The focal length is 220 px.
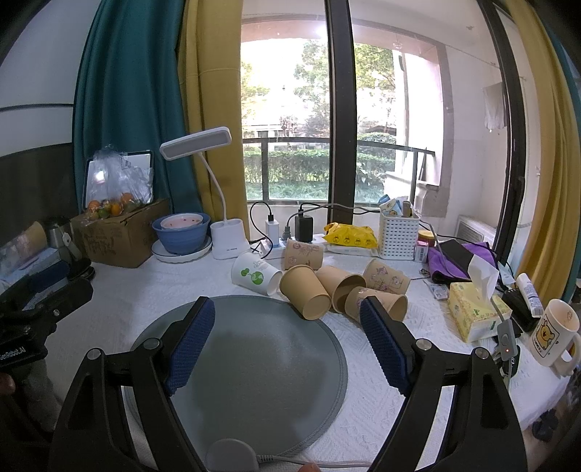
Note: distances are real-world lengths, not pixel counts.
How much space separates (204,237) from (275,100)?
1.727 metres

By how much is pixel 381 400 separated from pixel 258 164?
6.942 feet

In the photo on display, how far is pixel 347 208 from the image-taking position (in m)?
0.665

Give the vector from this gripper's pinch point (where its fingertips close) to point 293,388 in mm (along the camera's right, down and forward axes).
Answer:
(6, 149, 101)

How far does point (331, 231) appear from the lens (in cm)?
58.5

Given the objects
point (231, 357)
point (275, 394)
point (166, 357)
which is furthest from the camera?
point (231, 357)

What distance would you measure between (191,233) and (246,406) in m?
0.424

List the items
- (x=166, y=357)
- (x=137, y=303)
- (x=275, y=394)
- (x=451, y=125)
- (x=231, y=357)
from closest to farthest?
(x=166, y=357) → (x=275, y=394) → (x=231, y=357) → (x=137, y=303) → (x=451, y=125)

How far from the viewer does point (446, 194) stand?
181.8 cm

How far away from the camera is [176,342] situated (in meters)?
0.074

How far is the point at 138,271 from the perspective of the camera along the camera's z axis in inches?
18.63

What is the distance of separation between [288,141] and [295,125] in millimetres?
174

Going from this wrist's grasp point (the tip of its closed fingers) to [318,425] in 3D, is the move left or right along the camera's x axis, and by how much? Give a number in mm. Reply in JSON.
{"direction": "right", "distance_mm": 33}

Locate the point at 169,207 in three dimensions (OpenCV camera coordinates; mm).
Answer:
(-380, -98, 645)

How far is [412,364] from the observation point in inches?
2.50

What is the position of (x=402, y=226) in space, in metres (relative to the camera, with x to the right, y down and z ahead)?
(0.285, -0.028, 0.507)

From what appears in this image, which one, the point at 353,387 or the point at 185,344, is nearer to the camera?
the point at 185,344

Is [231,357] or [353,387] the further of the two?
[231,357]

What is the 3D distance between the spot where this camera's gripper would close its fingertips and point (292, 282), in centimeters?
24.3

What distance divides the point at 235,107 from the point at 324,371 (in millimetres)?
583

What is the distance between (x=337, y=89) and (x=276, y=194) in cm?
166.7

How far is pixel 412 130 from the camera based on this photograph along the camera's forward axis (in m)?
2.033

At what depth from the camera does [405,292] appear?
1.134ft

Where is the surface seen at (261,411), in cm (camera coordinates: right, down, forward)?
(-3.0, 19.8, 19.8)

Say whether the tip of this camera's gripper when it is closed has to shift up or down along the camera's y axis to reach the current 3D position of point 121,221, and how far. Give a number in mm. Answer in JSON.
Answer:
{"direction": "up", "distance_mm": 76}

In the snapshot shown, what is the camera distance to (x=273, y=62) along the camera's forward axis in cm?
158.7
